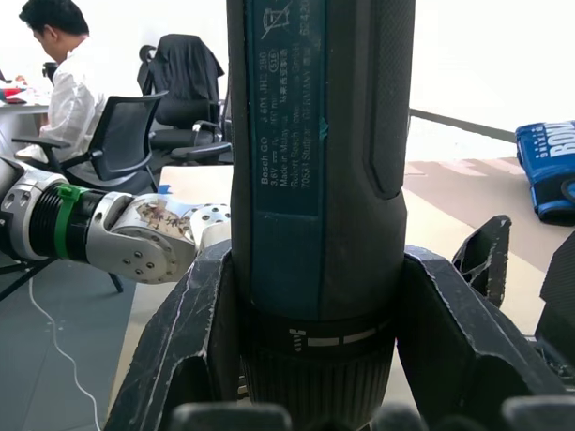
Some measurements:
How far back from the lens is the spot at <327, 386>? 7.8 centimeters.
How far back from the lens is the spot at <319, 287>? 7.0 centimeters.
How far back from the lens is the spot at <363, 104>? 6.1 centimeters.
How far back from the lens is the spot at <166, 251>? 26.1 centimeters.
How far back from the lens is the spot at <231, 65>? 6.5 centimeters.
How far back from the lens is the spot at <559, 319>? 16.3 centimeters.
